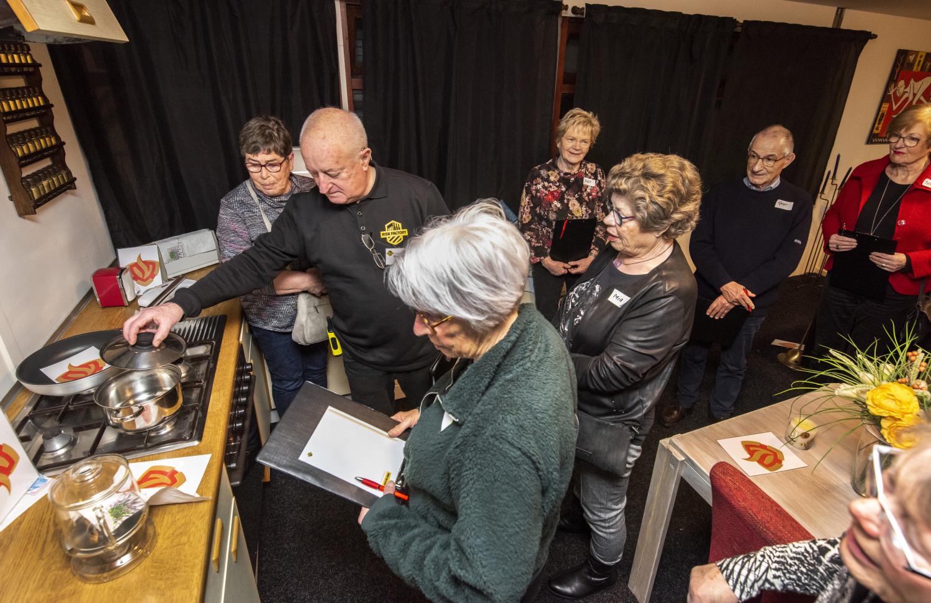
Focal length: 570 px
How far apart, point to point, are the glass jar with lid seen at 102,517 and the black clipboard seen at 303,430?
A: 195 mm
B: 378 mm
B: 378 mm
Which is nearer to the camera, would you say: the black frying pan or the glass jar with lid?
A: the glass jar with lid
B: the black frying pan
A: the glass jar with lid
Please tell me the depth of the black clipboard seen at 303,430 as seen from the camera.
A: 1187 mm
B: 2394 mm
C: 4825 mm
A: 1187 mm
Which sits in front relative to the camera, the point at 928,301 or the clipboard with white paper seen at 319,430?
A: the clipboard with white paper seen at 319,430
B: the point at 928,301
A: the clipboard with white paper seen at 319,430
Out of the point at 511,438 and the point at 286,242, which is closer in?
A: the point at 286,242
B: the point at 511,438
B: the point at 511,438
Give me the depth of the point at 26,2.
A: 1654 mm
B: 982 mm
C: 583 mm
B: 982 mm
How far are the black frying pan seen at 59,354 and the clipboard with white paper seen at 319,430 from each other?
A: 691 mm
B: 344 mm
A: 691 mm
